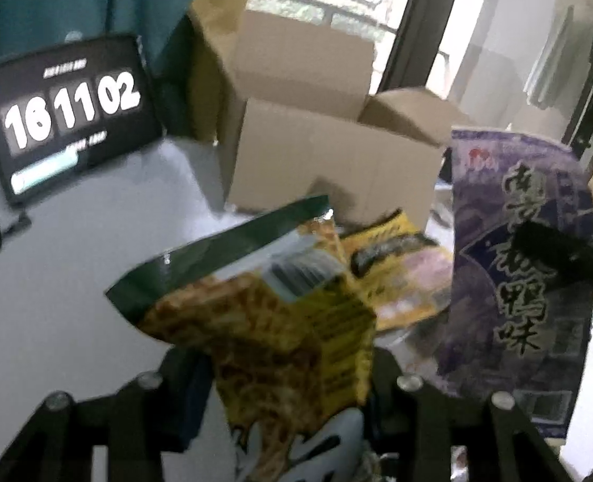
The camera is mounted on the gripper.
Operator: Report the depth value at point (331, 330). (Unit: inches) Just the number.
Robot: 3.4
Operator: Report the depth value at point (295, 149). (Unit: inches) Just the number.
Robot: 12.4
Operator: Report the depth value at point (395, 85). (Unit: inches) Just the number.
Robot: 22.3
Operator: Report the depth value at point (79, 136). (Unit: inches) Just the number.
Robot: 12.1
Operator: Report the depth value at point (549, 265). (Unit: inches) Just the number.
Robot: 5.0
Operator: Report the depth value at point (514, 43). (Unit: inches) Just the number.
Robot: 59.0
